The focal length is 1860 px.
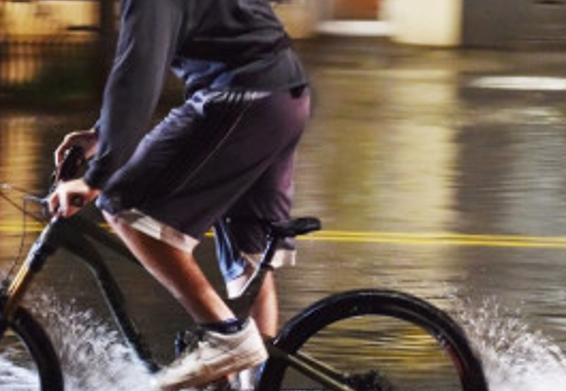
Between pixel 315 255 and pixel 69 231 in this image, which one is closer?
pixel 69 231

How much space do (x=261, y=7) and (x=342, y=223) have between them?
4.63 metres

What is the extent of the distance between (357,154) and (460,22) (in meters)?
9.29

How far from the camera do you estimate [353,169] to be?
39.0 ft

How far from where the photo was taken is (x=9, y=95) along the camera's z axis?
15.5 m

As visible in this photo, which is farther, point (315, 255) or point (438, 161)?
point (438, 161)

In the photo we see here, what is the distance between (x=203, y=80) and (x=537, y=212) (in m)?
5.31

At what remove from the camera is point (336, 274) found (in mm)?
8681

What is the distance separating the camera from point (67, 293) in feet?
26.8

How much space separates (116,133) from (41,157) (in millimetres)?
7214

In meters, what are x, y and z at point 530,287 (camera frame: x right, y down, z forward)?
(1.12, 0.42, 8.50)

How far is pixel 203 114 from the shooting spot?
5.36m

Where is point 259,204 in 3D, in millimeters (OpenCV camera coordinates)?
(-72, 26, 5654)

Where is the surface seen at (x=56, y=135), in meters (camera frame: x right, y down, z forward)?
(-1.64, -0.43, 13.46)

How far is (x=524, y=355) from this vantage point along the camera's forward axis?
651 centimetres

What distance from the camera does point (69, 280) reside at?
8.42 metres

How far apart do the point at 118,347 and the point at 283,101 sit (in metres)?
1.07

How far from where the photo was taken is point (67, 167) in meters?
5.49

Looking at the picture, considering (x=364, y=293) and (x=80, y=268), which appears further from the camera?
(x=80, y=268)

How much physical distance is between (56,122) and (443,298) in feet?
21.2

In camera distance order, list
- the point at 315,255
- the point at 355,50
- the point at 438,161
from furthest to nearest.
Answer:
1. the point at 355,50
2. the point at 438,161
3. the point at 315,255

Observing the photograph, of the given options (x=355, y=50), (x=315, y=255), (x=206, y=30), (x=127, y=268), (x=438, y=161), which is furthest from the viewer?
(x=355, y=50)

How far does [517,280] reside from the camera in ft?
28.3
